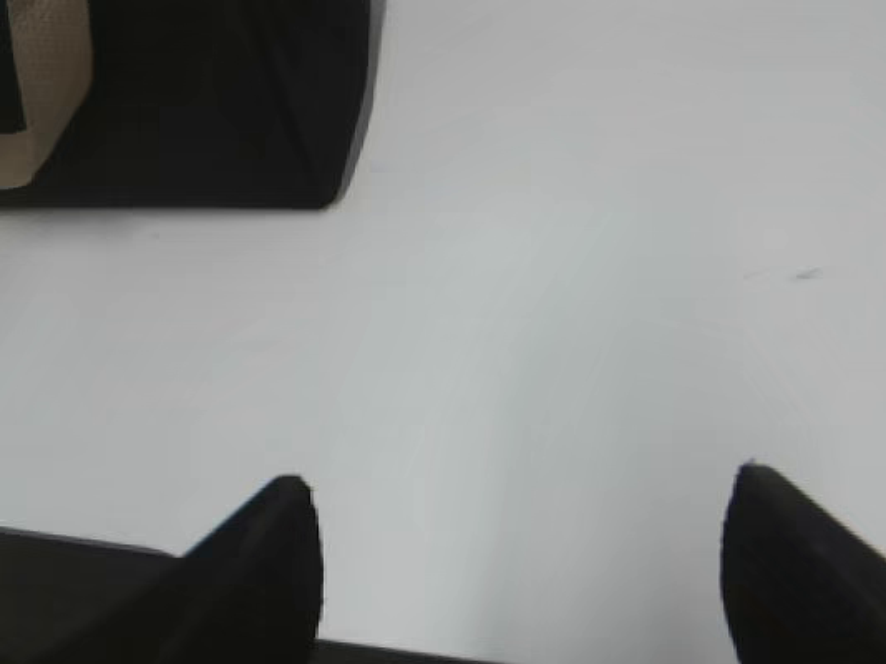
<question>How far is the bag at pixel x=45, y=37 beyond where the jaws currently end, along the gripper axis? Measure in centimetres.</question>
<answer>23.1 centimetres along the approach axis.</answer>
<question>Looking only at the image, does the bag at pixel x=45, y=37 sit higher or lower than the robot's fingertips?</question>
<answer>The bag at pixel x=45, y=37 is higher in the image.</answer>
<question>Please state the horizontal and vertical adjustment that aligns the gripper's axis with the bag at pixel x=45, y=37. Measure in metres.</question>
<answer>Move 0.173 metres left and 0.059 metres up.</answer>
